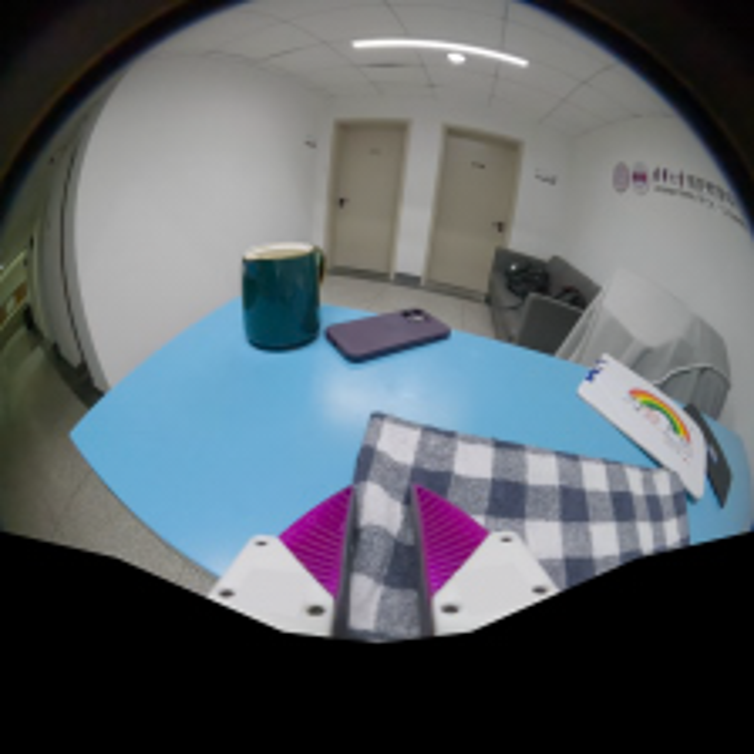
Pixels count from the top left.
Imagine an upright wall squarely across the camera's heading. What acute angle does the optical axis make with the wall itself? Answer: roughly 55 deg
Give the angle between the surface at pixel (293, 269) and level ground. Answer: roughly 83 deg
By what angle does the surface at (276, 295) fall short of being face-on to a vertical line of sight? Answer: roughly 86 deg
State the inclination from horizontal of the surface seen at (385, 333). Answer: roughly 0 deg
